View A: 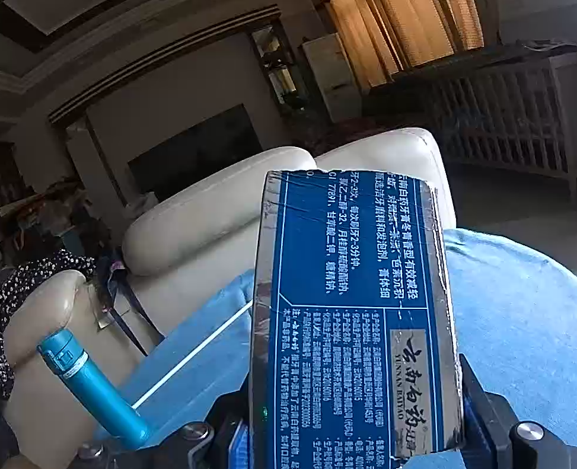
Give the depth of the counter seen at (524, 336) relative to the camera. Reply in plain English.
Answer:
The camera is separated from the counter seen at (524, 336) by 0.36 m.
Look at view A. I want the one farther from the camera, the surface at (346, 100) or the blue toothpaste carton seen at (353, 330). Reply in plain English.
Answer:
Comparing how far the surface at (346, 100) and the blue toothpaste carton seen at (353, 330) are from the camera, the farther is the surface at (346, 100).
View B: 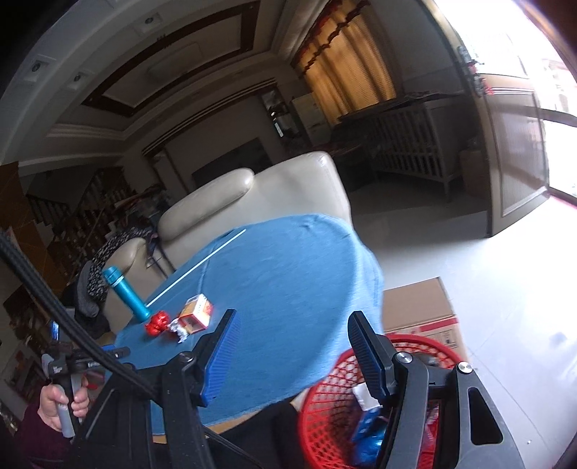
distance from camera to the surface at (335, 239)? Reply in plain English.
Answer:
Along the camera's viewing axis, the surface at (335, 239) is 0.57 m out.
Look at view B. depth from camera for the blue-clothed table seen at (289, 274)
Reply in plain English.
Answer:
The camera sees the blue-clothed table seen at (289, 274) at a depth of 0.53 m.
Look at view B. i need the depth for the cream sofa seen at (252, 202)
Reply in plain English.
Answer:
The estimated depth of the cream sofa seen at (252, 202) from the camera is 0.97 m.
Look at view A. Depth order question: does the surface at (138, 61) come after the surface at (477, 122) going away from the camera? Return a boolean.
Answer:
True
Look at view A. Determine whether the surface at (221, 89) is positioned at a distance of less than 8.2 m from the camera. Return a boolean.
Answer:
True
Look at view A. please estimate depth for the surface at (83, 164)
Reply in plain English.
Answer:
From where the picture was taken, the surface at (83, 164) is about 4.30 m away.
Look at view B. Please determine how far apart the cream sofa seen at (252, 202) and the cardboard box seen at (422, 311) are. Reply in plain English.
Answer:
A straight line from the cream sofa seen at (252, 202) to the cardboard box seen at (422, 311) would be 0.80 m long.
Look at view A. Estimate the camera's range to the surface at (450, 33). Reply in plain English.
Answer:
The camera sees the surface at (450, 33) at a depth of 2.51 m.
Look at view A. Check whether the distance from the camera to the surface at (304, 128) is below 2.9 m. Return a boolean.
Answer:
False
